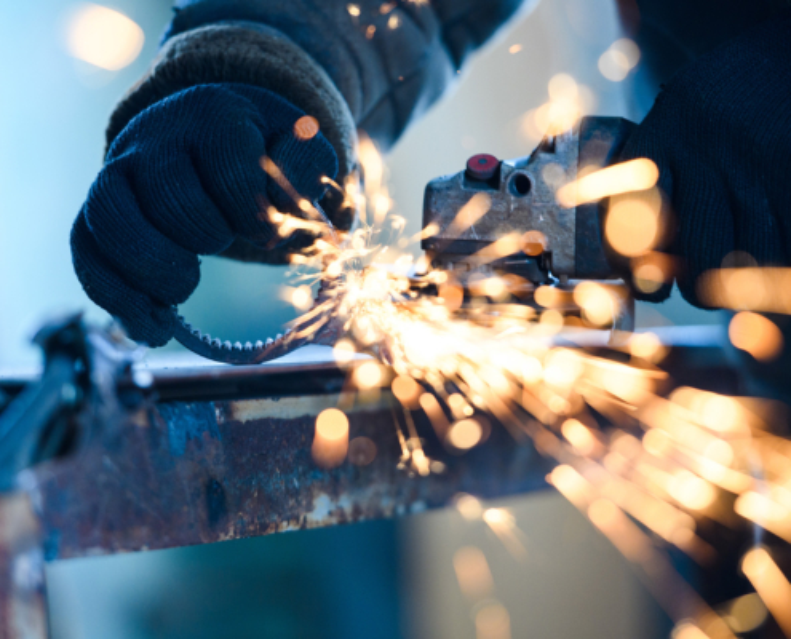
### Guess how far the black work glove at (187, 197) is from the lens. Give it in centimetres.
27.0 cm from the camera.

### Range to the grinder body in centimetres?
Roughly 29.5 cm.

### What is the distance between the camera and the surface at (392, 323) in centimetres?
31.9 cm or so.

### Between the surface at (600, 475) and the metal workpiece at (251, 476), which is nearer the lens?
The metal workpiece at (251, 476) is nearer the lens.

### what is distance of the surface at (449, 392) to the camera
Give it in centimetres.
The depth is 29.9 cm.

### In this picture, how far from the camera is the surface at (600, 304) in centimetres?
The depth is 30.5 cm.

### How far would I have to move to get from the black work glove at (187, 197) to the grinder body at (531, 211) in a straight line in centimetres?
Close to 16.7 cm.

